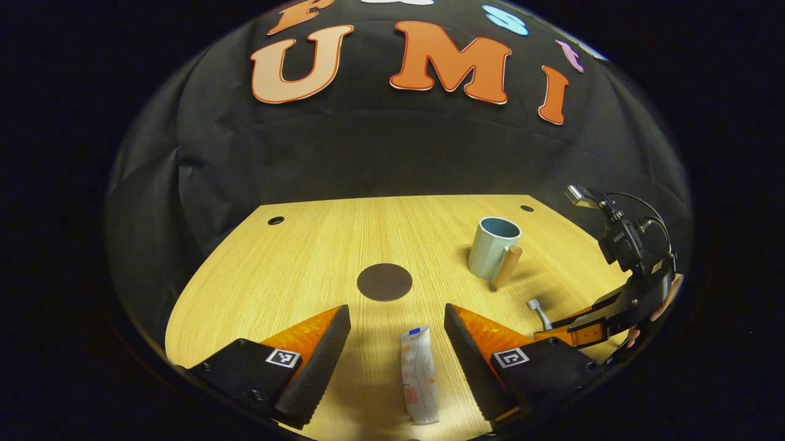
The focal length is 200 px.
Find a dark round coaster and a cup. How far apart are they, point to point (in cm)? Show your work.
Dark round coaster: at (385, 281), depth ≈ 28.2 cm
Cup: at (493, 248), depth ≈ 25.0 cm
Difference in the image plane ≈ 16.4 cm
Depth difference = 28.2 − 25.0 = 3.2 cm
Distance = √(difference in the image plane² + depth difference²) = √(16.4² + 3.2²) = 16.7 cm
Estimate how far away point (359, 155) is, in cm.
52.7
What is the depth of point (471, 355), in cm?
7.8
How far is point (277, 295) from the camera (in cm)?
24.9
